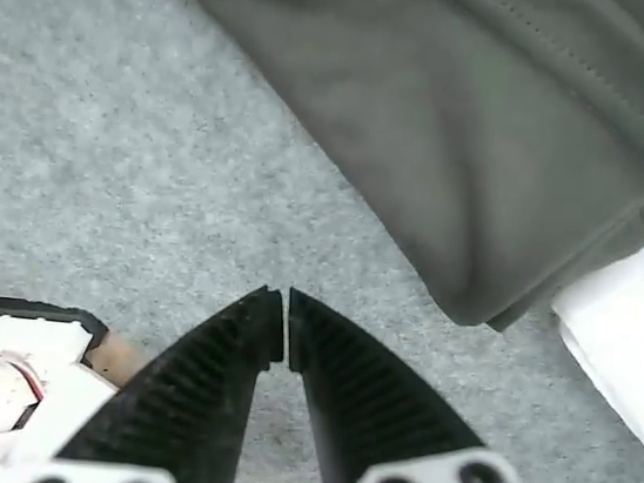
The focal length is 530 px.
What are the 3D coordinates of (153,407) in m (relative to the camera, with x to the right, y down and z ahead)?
(-0.029, 0.028, 0.092)

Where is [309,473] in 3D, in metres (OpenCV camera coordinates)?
(-0.006, 0.113, 0.263)

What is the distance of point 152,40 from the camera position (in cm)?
15.8

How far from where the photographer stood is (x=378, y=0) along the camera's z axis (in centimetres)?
14.6

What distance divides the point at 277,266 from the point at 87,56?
0.306ft

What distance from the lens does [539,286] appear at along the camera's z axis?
0.17 m

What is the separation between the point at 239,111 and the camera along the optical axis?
0.17 metres

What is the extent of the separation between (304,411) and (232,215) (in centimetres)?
10.3

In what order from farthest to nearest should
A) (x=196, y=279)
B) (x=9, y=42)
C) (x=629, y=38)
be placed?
1. (x=196, y=279)
2. (x=9, y=42)
3. (x=629, y=38)

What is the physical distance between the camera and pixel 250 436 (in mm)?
253

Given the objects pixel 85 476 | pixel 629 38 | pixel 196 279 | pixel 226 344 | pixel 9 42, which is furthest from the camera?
pixel 196 279

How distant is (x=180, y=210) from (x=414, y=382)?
117mm

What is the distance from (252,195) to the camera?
7.21 inches

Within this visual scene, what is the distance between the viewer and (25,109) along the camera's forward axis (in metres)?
0.17

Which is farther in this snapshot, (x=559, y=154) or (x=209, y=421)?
(x=559, y=154)

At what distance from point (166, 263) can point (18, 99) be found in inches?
2.92

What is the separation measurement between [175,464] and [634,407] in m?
0.16

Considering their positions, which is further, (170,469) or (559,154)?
(559,154)

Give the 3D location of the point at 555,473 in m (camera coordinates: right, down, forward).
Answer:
(0.105, 0.105, 0.246)

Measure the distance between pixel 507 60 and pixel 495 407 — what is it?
0.14 meters

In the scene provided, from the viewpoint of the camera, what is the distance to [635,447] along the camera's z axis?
0.23 m

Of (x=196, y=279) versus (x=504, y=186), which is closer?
(x=504, y=186)

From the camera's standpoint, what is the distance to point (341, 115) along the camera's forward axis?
0.16 metres
